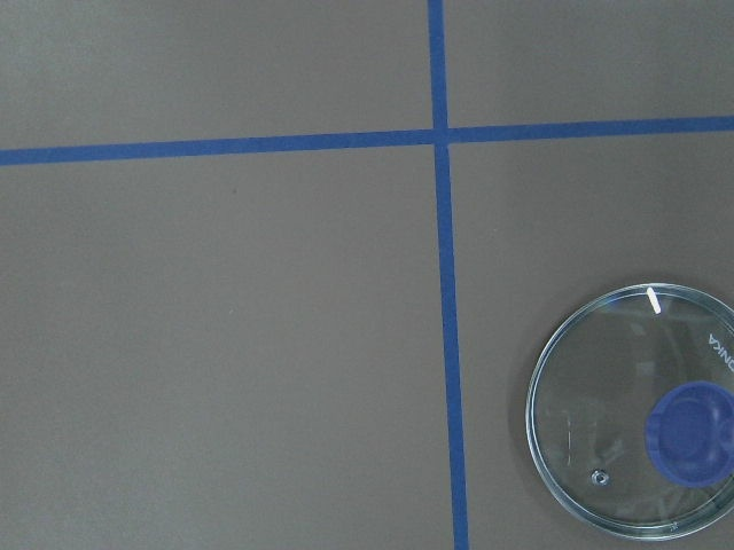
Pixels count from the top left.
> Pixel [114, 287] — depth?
Roughly 36 cm from the viewpoint.
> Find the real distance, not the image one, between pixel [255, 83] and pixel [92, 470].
Just about 28 cm.
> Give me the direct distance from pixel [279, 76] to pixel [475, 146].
Around 14 cm, point to point.
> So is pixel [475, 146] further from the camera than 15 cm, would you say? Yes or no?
yes
